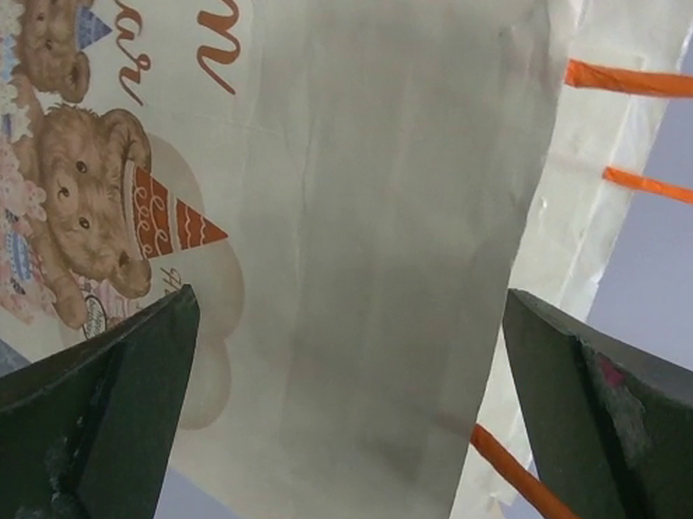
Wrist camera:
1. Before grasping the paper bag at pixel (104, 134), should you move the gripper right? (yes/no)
no
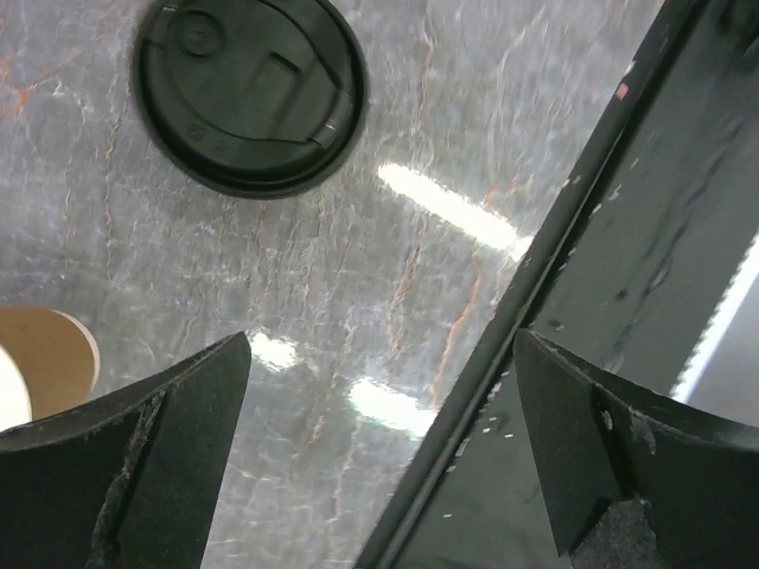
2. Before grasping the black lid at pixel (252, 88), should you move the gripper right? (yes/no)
no
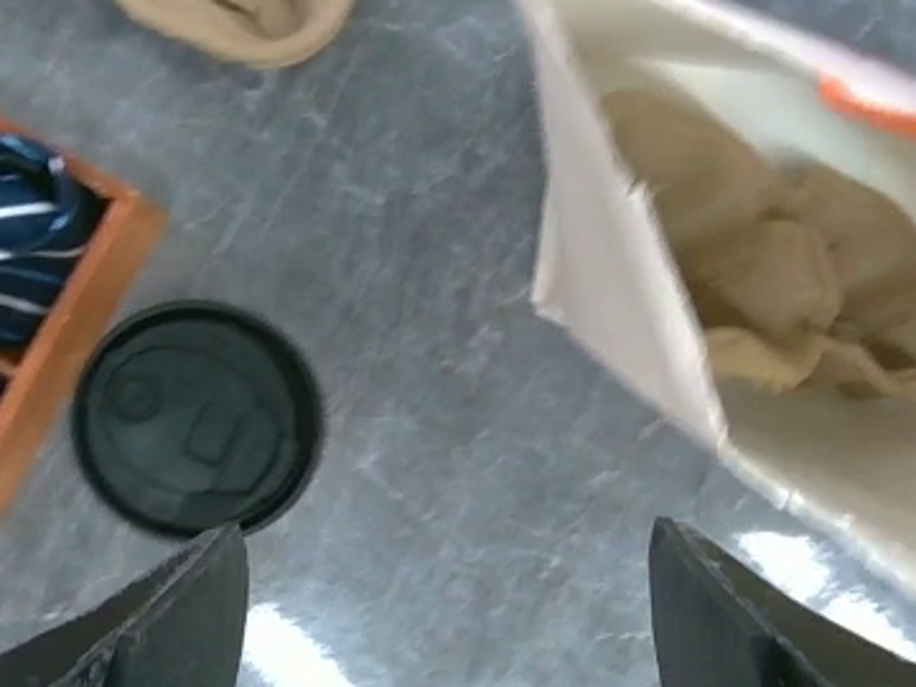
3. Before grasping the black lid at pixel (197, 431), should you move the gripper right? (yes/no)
no
